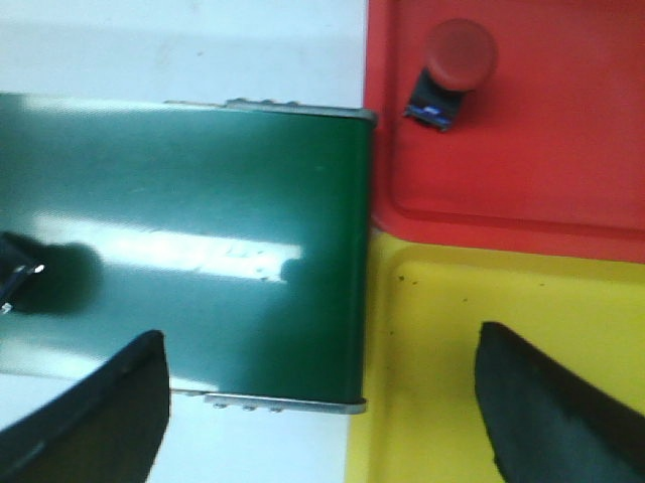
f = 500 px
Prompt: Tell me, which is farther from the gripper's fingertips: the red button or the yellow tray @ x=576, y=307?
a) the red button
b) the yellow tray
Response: b

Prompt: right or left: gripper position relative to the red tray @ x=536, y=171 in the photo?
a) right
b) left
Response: b

